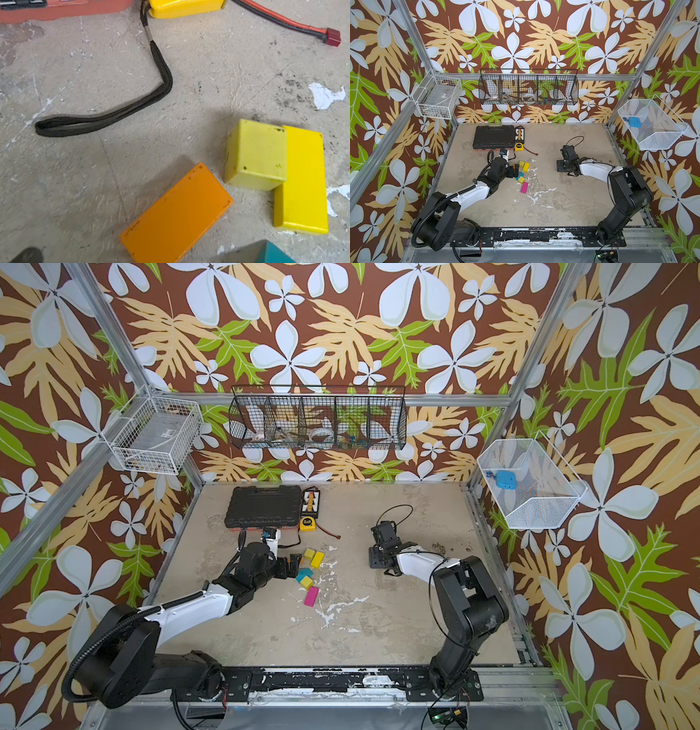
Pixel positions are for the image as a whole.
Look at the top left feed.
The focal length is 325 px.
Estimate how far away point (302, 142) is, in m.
0.207
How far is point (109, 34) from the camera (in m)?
0.231
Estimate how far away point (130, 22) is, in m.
0.240
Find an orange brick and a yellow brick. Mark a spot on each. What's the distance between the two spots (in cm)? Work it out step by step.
Orange brick: at (175, 221), depth ≈ 17.2 cm
Yellow brick: at (301, 180), depth ≈ 19.6 cm
Offset in the image plane ≈ 7.5 cm
Depth offset = 19.6 − 17.2 = 2.4 cm
Distance = √(offset in the image plane² + depth offset²) = √(7.5² + 2.4²) = 7.9 cm
